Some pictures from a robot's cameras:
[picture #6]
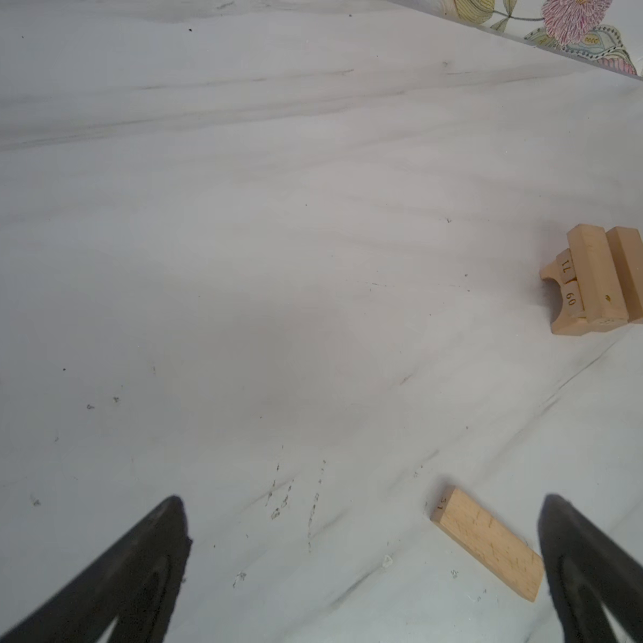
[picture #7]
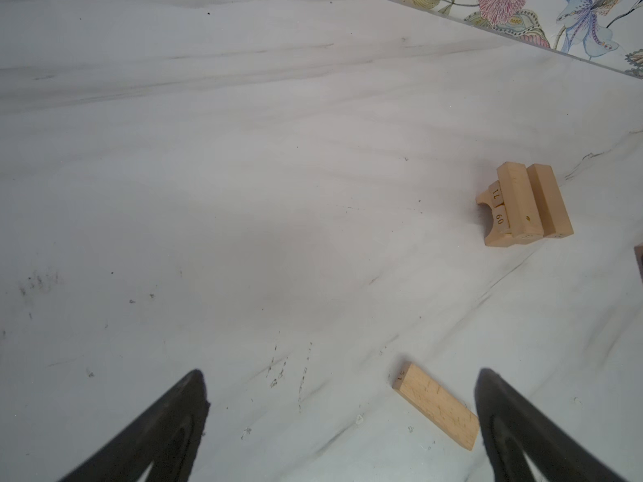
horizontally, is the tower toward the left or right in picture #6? Right.
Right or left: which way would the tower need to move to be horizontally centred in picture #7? Left.
